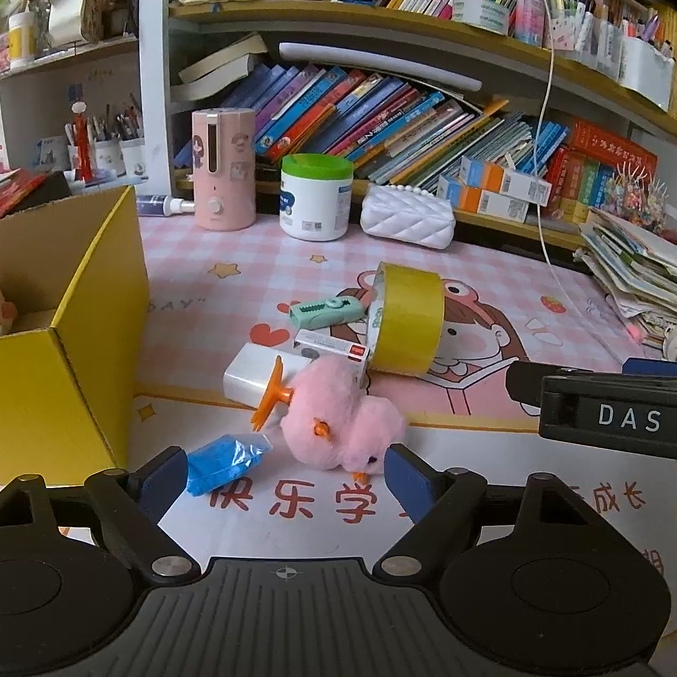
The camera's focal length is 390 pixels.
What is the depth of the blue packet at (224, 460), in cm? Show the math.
True span ≈ 2.6 cm
Edges: (214, 439), (234, 481)
Span in the image = √((234 − 214)² + (481 − 439)²) = 47 px
Depth = focal length × true span ÷ span in the image = 390 × 2.6 ÷ 47 = 21.6 cm
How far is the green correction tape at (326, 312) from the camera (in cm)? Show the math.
True span ≈ 6.8 cm
Edges: (289, 320), (363, 305)
Span in the image = √((363 − 289)² + (320 − 305)²) = 76 px
Depth = focal length × true span ÷ span in the image = 390 × 6.8 ÷ 76 = 34.9 cm
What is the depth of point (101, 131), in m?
0.682
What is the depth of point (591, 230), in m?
0.461
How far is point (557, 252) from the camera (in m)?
0.517
